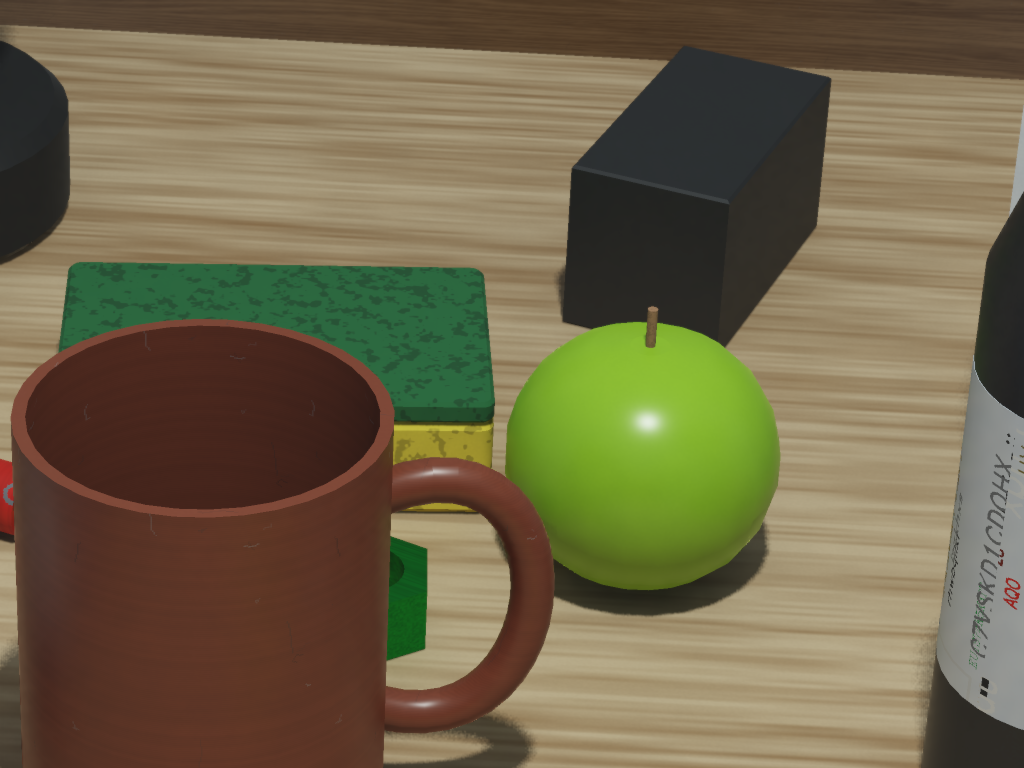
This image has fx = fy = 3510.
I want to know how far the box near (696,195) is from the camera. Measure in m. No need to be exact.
0.95 metres

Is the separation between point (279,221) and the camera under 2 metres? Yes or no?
yes

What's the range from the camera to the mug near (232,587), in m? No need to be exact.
0.72 metres

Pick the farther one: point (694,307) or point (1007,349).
point (694,307)

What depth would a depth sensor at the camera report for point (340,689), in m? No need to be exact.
0.75 metres

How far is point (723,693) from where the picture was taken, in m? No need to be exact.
0.84 metres

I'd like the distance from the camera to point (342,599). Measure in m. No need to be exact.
0.73 metres

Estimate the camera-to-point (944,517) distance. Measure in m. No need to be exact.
0.91 metres

